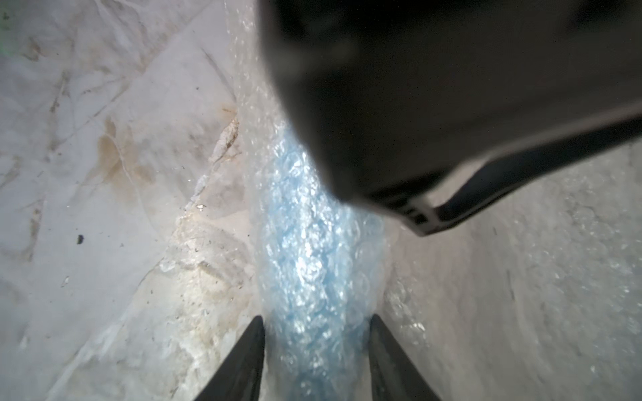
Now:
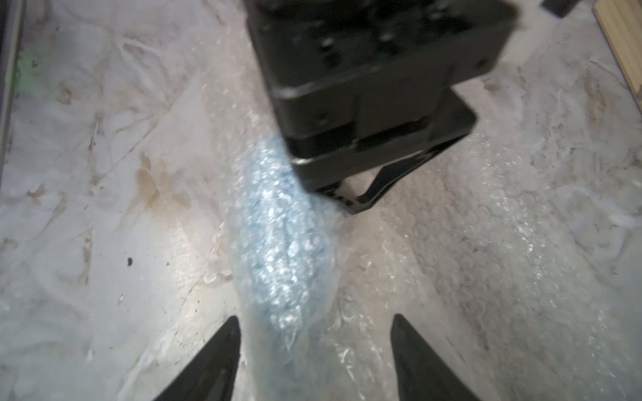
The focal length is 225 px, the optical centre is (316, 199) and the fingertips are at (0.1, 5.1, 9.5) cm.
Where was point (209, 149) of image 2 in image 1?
[182, 117]
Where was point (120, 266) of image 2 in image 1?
[69, 244]
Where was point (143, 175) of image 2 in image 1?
[106, 143]
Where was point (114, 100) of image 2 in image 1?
[85, 58]
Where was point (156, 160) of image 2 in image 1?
[123, 127]
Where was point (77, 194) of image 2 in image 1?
[32, 160]
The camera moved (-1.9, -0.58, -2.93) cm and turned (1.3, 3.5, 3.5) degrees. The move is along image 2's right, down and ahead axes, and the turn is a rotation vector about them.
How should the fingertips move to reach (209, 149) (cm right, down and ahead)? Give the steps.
In image 1: (182, 117)
Lens distortion: small
With the camera's turn undone = (182, 117) rotated by (-1.3, -3.5, -3.5) degrees = (159, 129)
Shift in x = 159 − 209 = -50 px
Pixels from centre = 159 − 316 = -157 px
Depth = (focal length × move right − pixels from centre × move ahead) ÷ shift = (225 × (-1.9) − (-157) × (-2.93)) ÷ (-50) = (-427.5 − 460.01) ÷ (-50) = -887.51 ÷ (-50) = 17.8 cm
Right of the camera ≈ -8.5 cm
Down from the camera ≈ -3.7 cm
From the fingertips = (right, down, depth) − fingertips = (-8.5, -3.7, 17.8) − (0.1, 5.1, 9.5) = (-8.6, -8.8, 8.3) cm
Between the fingers? no
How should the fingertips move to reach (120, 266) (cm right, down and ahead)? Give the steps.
In image 1: (69, 244)
Lens distortion: small
With the camera's turn undone = (69, 244) rotated by (-1.3, -3.5, -3.5) degrees = (39, 270)
Shift in x = 39 − 120 = -81 px
Pixels from centre = 39 − 316 = -277 px
Depth = (focal length × move right − pixels from centre × move ahead) ÷ shift = (225 × (-1.9) − (-277) × (-2.93)) ÷ (-81) = (-427.5 − 811.61) ÷ (-81) = -1239.11 ÷ (-81) = 15.3 cm
Right of the camera ≈ -13.4 cm
Down from the camera ≈ 4.3 cm
From the fingertips = (right, down, depth) − fingertips = (-13.4, 4.3, 15.3) − (0.1, 5.1, 9.5) = (-13.5, -0.8, 5.8) cm
Between the fingers? no
